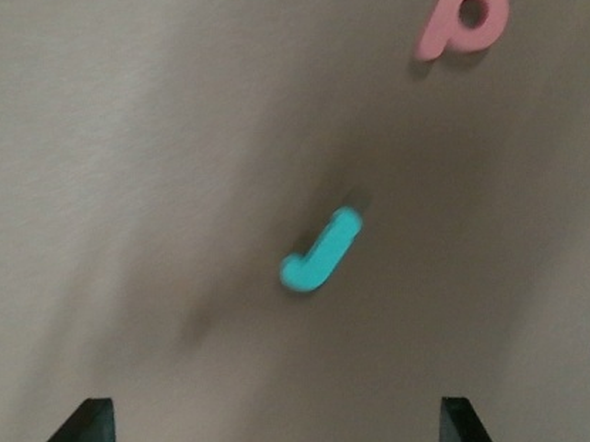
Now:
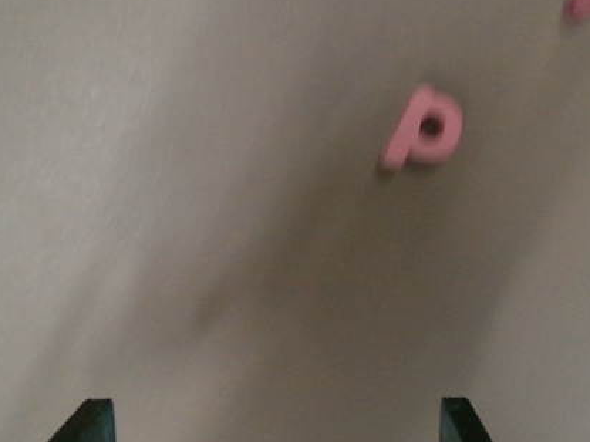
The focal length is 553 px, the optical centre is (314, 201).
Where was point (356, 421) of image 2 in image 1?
[394, 354]
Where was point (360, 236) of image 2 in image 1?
[392, 144]
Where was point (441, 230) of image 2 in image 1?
[486, 135]
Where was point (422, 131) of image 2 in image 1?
[462, 17]
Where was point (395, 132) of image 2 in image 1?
[431, 20]
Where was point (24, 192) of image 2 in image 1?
[8, 103]
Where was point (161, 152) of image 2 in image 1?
[159, 52]
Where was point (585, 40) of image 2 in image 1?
out of view
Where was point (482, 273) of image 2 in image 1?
[534, 184]
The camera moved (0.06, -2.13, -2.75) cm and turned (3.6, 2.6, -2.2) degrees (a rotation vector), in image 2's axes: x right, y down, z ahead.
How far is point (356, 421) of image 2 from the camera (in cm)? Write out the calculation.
In image 1: (394, 354)
Lens distortion: small
With the camera's turn undone = (394, 354) rotated by (-3.6, -2.6, 2.2) degrees = (363, 394)
Shift in y = 394 - 421 = -27 px
Pixels from centre = 394 - 201 = 193 px
Depth = (focal length * move down - pixels from centre * move ahead) / shift = (553 * (-2.13) - 193 * (-2.75)) / (-27) = (-1177.89 - (-530.75)) / (-27) = -647.14 / (-27) = 24.0 cm
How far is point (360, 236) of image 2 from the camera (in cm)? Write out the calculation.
In image 1: (392, 144)
Lens distortion: small
With the camera's turn undone = (392, 144) rotated by (-3.6, -2.6, 2.2) degrees = (368, 182)
Shift in y = 182 - 236 = -54 px
Pixels from centre = 182 - 201 = -19 px
Depth = (focal length * move down - pixels from centre * move ahead) / shift = (553 * (-2.13) - (-19) * (-2.75)) / (-54) = (-1177.89 - 52.25) / (-54) = -1230.14 / (-54) = 22.8 cm
